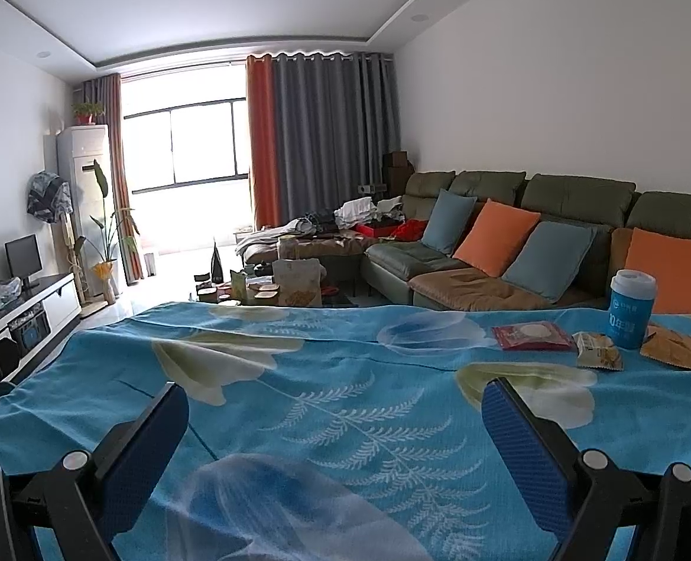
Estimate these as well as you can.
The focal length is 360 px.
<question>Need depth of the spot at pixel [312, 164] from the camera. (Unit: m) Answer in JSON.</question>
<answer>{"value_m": 3.5}</answer>
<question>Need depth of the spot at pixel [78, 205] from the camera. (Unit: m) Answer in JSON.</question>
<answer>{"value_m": 2.5}</answer>
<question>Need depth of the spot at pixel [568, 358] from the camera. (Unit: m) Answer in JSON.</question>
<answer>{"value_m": 0.3}</answer>
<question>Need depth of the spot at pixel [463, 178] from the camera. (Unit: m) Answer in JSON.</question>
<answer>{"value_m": 2.3}</answer>
